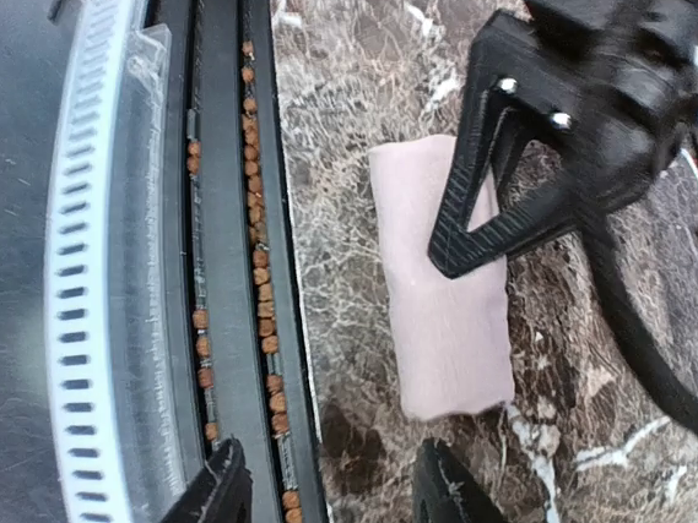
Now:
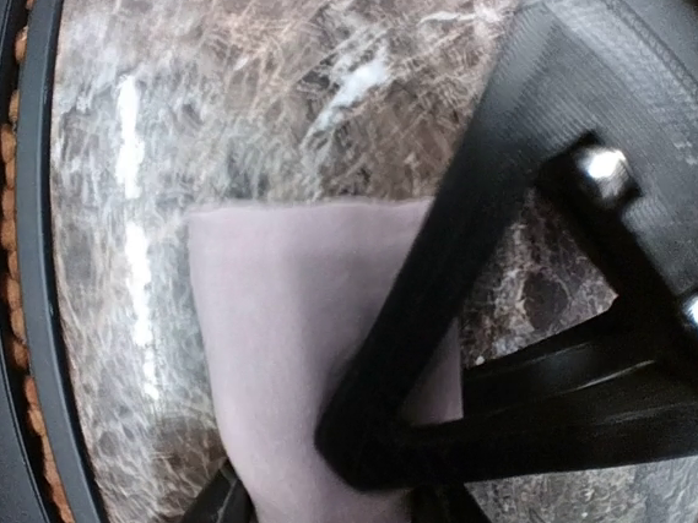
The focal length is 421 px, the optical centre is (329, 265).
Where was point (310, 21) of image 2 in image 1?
[414, 61]
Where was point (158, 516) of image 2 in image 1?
[339, 327]
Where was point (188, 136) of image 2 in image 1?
[359, 116]
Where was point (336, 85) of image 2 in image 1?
[432, 91]
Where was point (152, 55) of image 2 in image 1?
[333, 79]
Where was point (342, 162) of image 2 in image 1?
[440, 126]
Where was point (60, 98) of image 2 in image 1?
[282, 99]
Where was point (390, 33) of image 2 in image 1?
[456, 64]
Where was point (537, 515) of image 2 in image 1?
[596, 350]
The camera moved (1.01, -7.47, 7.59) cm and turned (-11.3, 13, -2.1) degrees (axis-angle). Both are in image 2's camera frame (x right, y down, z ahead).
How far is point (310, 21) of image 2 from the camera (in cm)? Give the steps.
Match in image 1: (414, 61)
Lens distortion: too large to triangulate
Estimated depth ≈ 10.0 cm
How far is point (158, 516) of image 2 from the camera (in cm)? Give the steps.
Match in image 1: (339, 327)
Lens distortion: too large to triangulate
Estimated depth ≈ 9.0 cm
